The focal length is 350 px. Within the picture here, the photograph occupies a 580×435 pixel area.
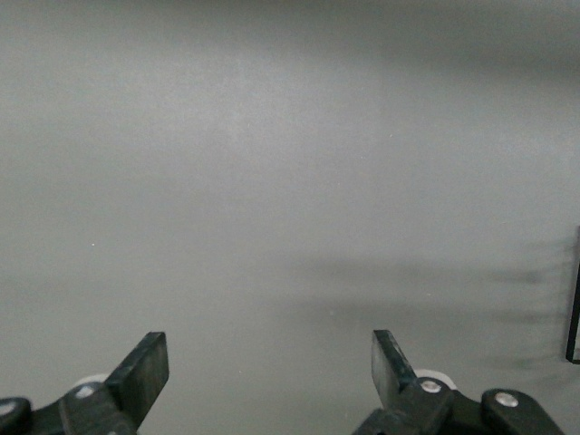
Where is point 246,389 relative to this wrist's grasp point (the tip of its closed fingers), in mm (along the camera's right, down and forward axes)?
(-67, 222, 428)

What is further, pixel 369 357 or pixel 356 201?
pixel 369 357

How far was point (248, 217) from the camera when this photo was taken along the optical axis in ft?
1.800

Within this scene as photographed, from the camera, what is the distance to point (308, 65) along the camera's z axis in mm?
513

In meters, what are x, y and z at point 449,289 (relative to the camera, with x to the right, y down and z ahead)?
(0.248, 0.108, 0.556)

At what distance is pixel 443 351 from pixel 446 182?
27.5cm

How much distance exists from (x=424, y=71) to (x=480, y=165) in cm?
16.4

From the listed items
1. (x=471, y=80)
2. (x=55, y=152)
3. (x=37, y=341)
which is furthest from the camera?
(x=37, y=341)

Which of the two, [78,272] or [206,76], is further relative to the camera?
[78,272]

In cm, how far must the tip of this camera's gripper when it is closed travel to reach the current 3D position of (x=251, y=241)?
39.5

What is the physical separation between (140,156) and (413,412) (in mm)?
542

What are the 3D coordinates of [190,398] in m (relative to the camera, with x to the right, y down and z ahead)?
(-0.175, 0.303, 0.598)

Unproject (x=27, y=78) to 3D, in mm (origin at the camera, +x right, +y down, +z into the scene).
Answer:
(-402, -217, 528)

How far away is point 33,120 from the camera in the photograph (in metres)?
0.537

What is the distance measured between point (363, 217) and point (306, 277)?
0.130m

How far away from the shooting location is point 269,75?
1.697ft

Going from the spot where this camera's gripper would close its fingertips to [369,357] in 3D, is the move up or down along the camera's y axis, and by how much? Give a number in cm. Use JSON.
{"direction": "down", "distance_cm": 16.2}

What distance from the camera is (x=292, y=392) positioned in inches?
23.24

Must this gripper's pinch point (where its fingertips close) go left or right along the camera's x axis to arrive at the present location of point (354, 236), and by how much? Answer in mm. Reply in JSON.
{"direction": "right", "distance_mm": 107}

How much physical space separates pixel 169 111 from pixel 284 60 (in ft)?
0.618

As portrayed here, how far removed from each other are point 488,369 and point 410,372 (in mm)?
572

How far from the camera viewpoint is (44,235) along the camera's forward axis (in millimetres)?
563

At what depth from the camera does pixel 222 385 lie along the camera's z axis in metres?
0.592

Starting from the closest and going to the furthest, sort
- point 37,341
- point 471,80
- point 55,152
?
point 471,80 → point 55,152 → point 37,341

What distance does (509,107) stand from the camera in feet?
1.683

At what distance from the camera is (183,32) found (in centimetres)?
51.2

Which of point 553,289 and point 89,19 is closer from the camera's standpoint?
point 89,19
